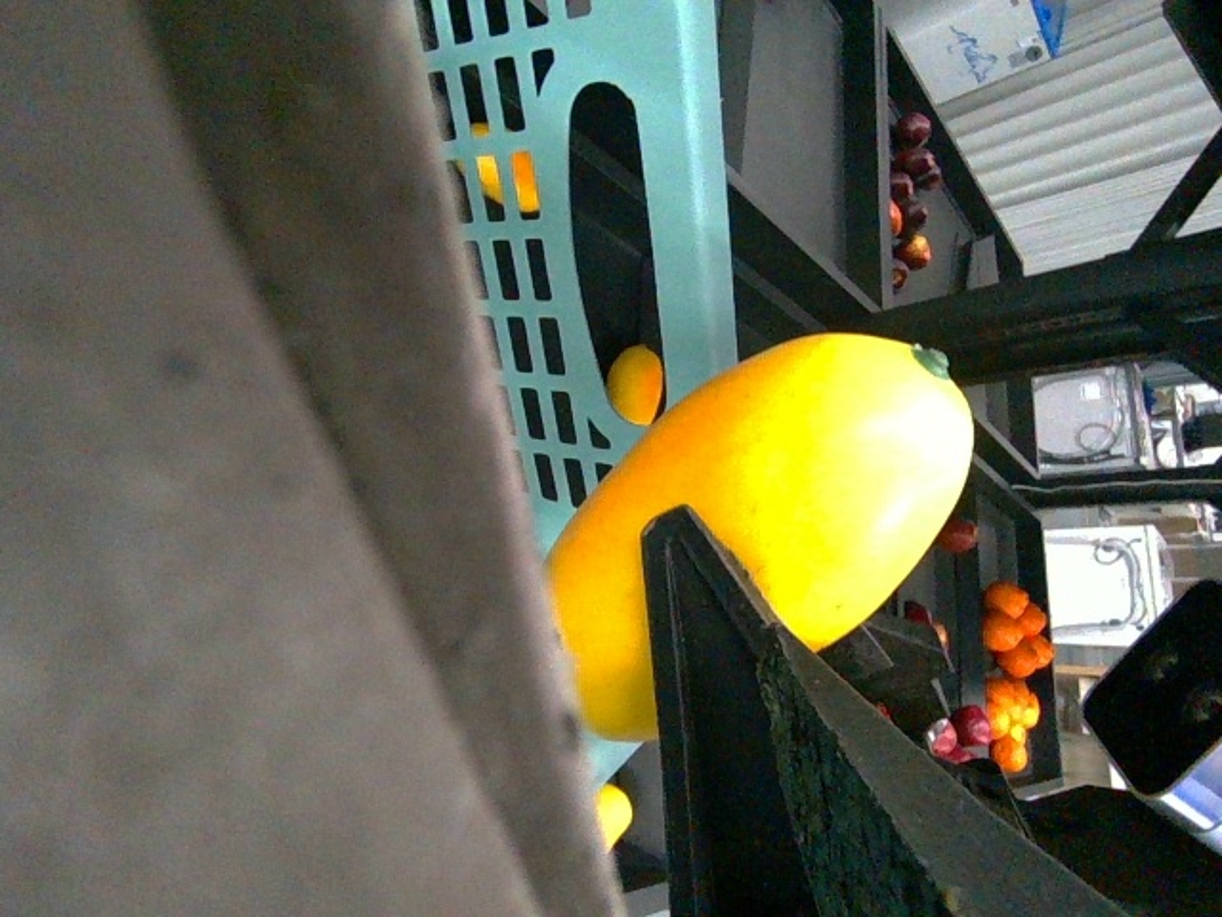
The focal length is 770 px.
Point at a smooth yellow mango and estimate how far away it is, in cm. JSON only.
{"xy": [821, 457], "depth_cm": 11.2}
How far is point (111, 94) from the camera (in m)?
0.065
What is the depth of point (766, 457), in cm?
11.4
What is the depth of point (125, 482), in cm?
6.4
